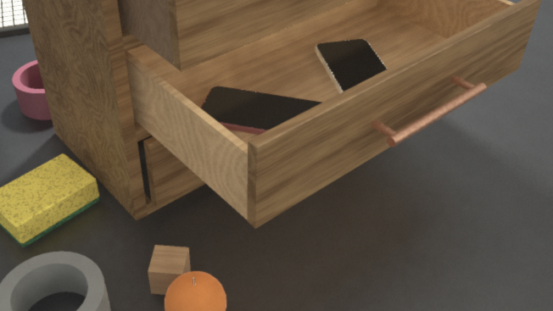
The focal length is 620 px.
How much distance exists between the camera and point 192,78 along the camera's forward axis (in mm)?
738

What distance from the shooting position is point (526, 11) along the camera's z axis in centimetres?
72.3

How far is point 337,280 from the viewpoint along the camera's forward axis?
2.294 feet

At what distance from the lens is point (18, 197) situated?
0.727 m

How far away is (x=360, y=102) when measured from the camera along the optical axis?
1.910 ft

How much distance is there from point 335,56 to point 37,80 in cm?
47.6

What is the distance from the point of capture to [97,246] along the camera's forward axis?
28.48 inches

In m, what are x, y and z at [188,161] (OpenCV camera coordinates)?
(-0.090, 0.006, 0.628)

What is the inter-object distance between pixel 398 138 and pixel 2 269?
0.461 meters

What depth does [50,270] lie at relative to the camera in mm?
646

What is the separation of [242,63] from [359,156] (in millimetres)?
230

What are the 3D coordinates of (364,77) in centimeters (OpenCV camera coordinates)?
(10.6, -9.4, 75.4)

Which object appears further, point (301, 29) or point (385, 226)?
point (301, 29)

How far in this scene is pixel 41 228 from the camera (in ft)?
2.374

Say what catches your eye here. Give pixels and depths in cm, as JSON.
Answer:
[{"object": "sponge", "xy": [42, 199], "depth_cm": 72.5}]

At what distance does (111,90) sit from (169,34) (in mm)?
127
